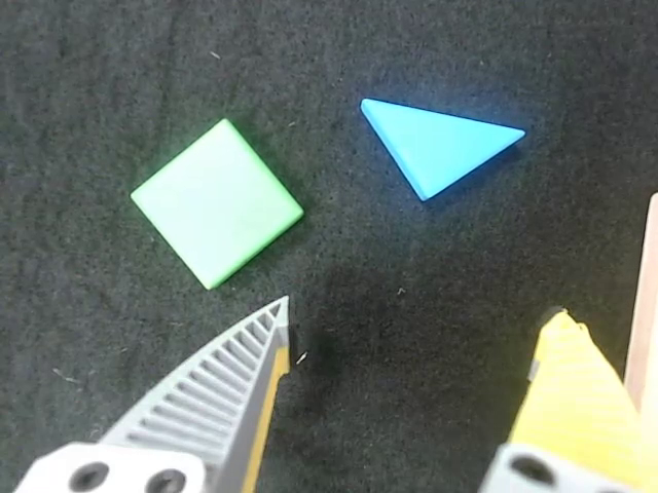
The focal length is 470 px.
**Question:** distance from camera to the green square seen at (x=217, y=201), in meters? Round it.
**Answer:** 0.13 m

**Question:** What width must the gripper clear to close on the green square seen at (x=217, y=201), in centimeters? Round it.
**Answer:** 3 cm

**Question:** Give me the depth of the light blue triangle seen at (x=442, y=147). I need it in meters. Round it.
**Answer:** 0.13 m

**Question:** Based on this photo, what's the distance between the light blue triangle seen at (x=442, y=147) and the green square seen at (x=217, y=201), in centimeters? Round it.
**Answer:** 7 cm

